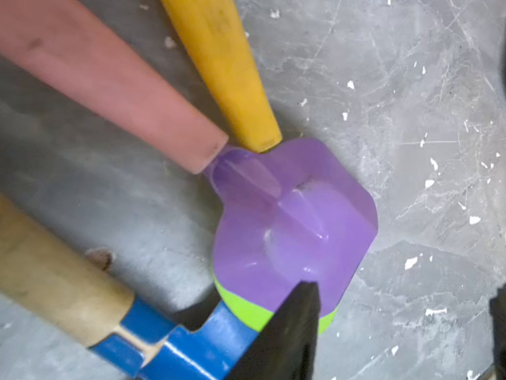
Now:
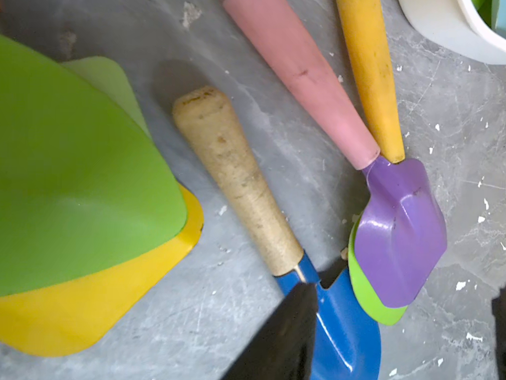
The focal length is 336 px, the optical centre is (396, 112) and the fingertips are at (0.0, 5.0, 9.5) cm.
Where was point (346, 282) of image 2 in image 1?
[227, 313]
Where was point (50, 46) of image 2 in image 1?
out of view
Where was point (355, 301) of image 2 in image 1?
[250, 329]
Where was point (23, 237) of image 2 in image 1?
out of view
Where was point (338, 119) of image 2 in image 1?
[130, 109]
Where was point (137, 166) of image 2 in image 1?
out of view
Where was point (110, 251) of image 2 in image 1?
out of view
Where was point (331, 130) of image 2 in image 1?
[129, 125]
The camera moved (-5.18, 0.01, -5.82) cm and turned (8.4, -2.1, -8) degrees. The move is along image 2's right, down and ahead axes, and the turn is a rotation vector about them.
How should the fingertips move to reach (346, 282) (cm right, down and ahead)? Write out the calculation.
Match in image 1: (227, 313)
Lens distortion: small
Without the rotation = (227, 313) rotated by (-8.4, 2.1, 8) degrees = (194, 353)
Parallax in x = 194 - 346 = -152 px
Pixels from centre = 194 - 396 = -202 px
Depth = (focal length · move right - pixels from centre · move ahead) / parallax = (336 · (-5.18) - (-202) · (-5.82)) / (-152) = (-1740.48 - 1175.64) / (-152) = -2916.12 / (-152) = 19.2 cm
Right of the camera ≈ -2.9 cm
Down from the camera ≈ 9.1 cm
From the fingertips = (right, down, depth) - fingertips = (-2.9, 9.1, 19.2) - (0.0, 5.0, 9.5) = (-2.9, 4.1, 9.7) cm
Between the fingers? no
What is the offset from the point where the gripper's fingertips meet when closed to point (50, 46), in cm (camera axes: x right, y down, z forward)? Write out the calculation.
Match in image 1: out of view, so can't triangulate
Depth ≈ 12.4 cm
Right of the camera = (x - centre x) · depth / focal length = (50 - 396) · 12.4 / 336 = -12.8 cm
Down from the camera = (y - centre y) · depth / focal length = (46 - 112) · 12.4 / 336 = -2.4 cm
From the fingertips = (right, down, depth) - fingertips = (-12.8, -2.4, 12.4) - (0.0, 5.0, 9.5) = (-12.8, -7.4, 2.9) cm
Between the fingers? no
